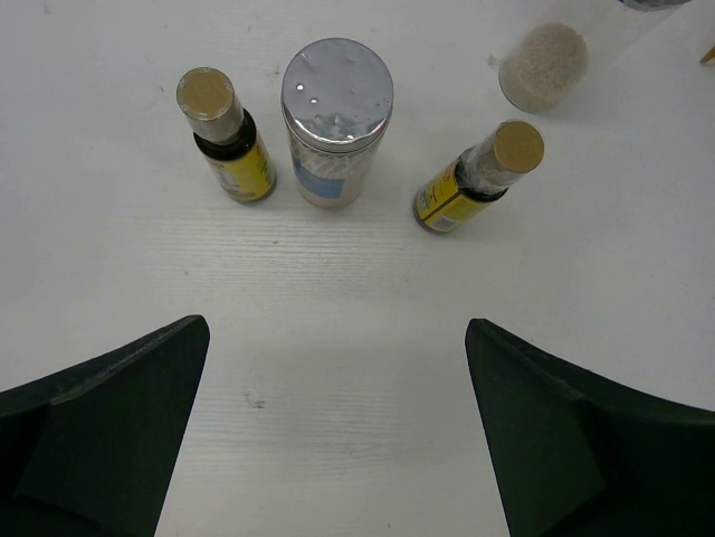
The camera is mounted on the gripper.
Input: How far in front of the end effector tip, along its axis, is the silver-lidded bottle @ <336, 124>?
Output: 11.2 centimetres more.
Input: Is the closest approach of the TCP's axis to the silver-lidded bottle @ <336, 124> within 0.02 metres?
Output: yep
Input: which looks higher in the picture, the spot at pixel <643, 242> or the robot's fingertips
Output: The spot at pixel <643, 242> is higher in the picture.
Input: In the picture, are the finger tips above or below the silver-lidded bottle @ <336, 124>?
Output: In the picture, the finger tips are below the silver-lidded bottle @ <336, 124>.
